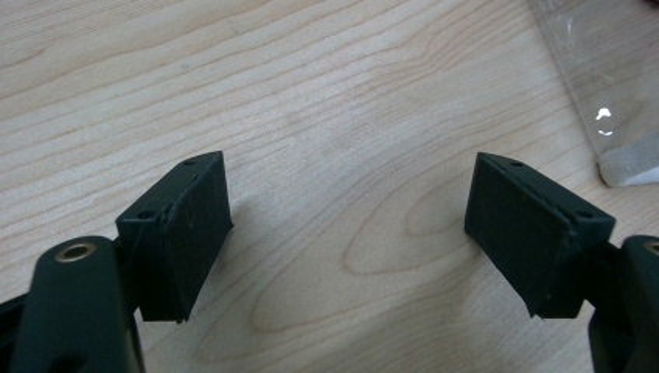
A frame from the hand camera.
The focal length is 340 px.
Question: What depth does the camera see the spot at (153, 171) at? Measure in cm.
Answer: Around 10.9 cm.

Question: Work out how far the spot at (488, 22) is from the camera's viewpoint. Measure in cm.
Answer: Around 14.1 cm.

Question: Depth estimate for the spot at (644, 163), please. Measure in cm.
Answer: Around 9.8 cm.

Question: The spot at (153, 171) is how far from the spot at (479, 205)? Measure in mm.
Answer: Around 99 mm.

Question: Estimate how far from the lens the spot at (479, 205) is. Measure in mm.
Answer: Around 88 mm.

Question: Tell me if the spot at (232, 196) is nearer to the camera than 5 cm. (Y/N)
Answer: N.

